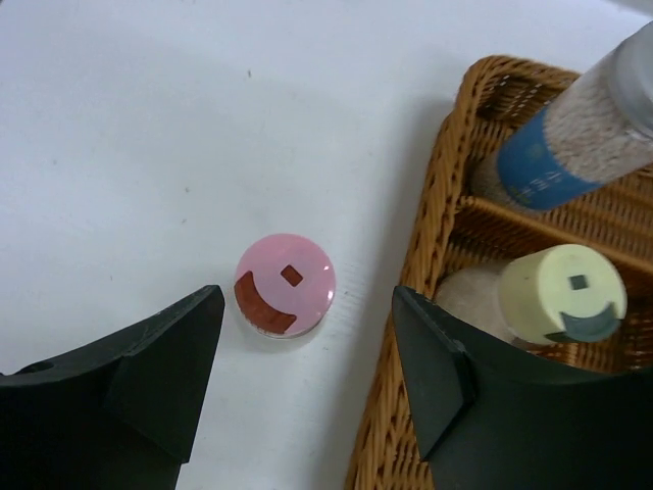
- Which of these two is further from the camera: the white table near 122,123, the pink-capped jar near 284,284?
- The white table.
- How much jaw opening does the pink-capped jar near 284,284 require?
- 4.6 centimeters.
